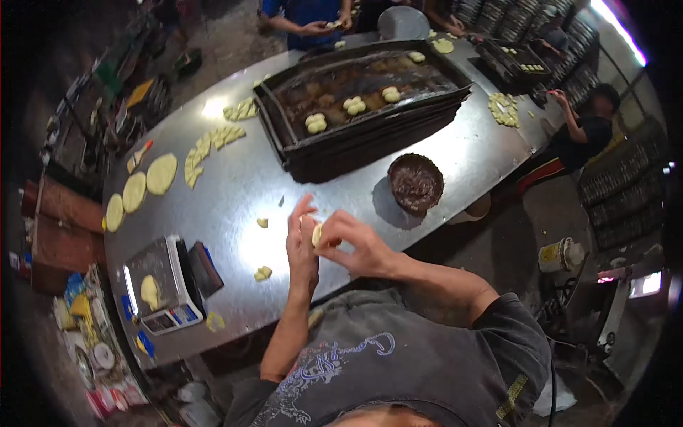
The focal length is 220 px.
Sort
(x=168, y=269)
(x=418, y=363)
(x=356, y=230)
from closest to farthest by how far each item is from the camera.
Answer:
(x=418, y=363)
(x=356, y=230)
(x=168, y=269)

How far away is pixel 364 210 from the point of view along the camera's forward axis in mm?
755

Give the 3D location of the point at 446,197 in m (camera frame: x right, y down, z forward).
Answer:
(0.392, -0.081, 0.772)

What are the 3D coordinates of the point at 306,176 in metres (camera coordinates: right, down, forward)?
(-0.132, -0.145, 0.746)

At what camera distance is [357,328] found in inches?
13.15

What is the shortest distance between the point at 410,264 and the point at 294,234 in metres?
0.200

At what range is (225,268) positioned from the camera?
68.0 cm

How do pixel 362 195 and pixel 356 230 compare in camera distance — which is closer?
pixel 356 230

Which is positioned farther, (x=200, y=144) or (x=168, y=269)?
(x=200, y=144)

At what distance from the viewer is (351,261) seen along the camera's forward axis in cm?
32.9

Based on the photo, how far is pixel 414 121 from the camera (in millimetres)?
769

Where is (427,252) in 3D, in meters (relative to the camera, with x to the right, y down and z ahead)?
(0.697, 0.281, 1.723)

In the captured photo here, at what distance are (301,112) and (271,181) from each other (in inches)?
10.72

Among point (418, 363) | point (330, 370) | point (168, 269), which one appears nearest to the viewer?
point (418, 363)

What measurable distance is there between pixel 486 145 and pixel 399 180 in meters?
0.538

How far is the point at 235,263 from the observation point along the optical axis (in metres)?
0.686

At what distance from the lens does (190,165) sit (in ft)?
2.521

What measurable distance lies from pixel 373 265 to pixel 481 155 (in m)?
0.859

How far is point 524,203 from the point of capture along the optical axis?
161.7 cm

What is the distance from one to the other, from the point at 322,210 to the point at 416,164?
1.269ft

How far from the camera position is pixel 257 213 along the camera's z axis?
746mm

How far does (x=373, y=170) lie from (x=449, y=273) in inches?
21.07

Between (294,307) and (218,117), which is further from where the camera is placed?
(218,117)
